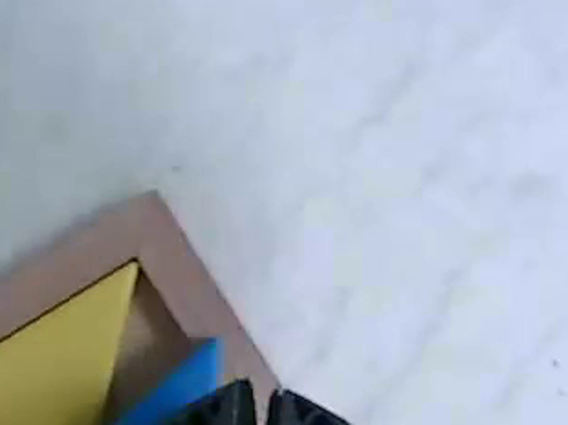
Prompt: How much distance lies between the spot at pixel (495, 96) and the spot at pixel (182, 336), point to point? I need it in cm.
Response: 8.1

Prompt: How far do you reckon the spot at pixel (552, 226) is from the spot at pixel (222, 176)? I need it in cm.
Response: 6.9

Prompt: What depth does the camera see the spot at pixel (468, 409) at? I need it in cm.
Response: 16.4

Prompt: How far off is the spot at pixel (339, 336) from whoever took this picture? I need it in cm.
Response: 16.1

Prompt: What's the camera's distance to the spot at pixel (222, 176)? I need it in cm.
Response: 16.1

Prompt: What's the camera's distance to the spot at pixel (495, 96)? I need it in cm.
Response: 17.3

